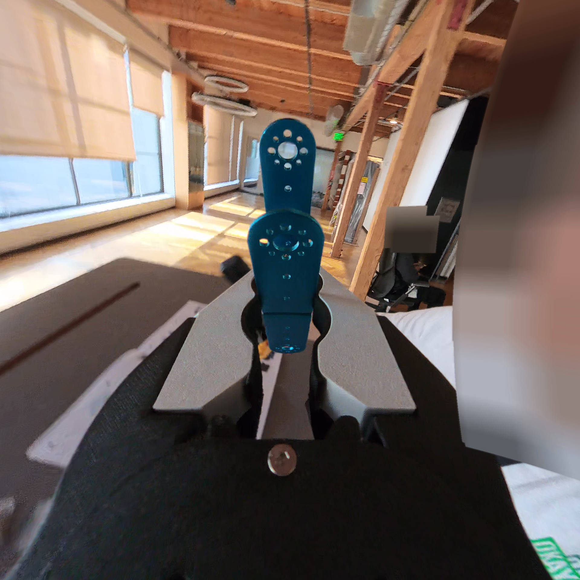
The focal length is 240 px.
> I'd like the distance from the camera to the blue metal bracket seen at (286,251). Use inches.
About 3.7 inches.
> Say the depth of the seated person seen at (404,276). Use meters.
About 2.691 meters.
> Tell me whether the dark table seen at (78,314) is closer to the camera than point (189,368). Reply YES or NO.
NO.
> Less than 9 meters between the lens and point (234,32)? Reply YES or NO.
YES.
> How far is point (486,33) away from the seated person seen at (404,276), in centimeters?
About 274.5 centimeters.
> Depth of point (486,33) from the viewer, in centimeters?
About 262.2 centimeters.
